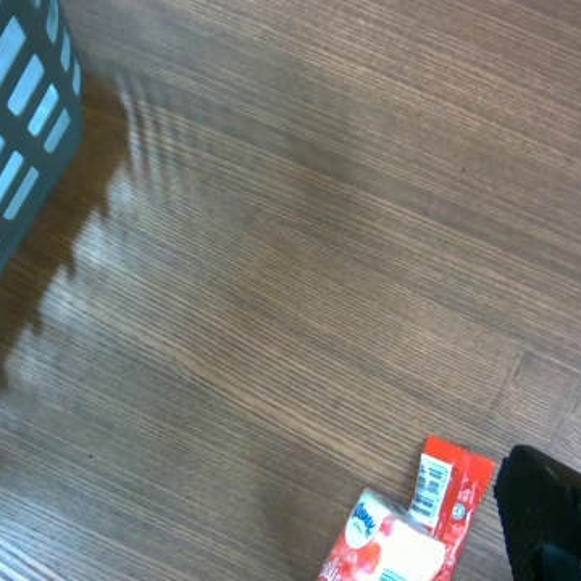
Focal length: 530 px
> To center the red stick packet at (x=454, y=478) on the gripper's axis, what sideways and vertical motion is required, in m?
To line the gripper up with the red stick packet at (x=454, y=478) in its own frame, it should move 0.110 m right and 0.133 m down.
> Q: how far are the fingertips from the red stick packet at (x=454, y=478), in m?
Measured at the fingertips, my distance to the red stick packet at (x=454, y=478) is 0.216 m.
